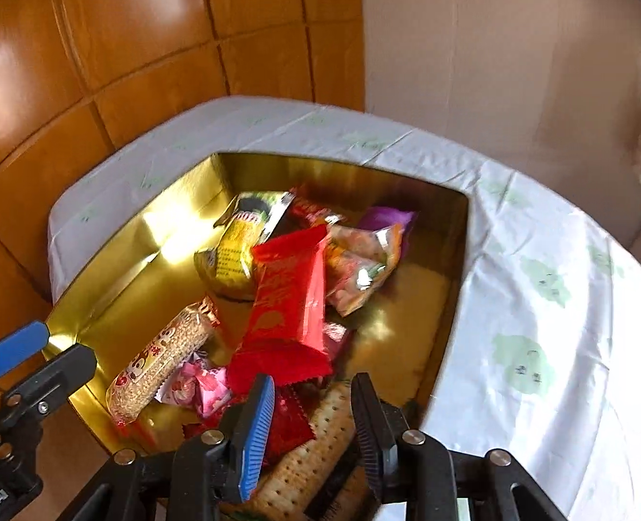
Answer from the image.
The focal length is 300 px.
Seen from the camera, the point at (396,208) lies at a depth of 26.2 cm.
Relative to the camera, the point at (285,104) is deeper than the point at (472,327) by 35.5 cm.
Of the point at (434,229) and the point at (231,251), the more distant from the viewpoint is the point at (434,229).
Seen from the camera, the point at (443,226) lies at a depth of 24.4 cm.
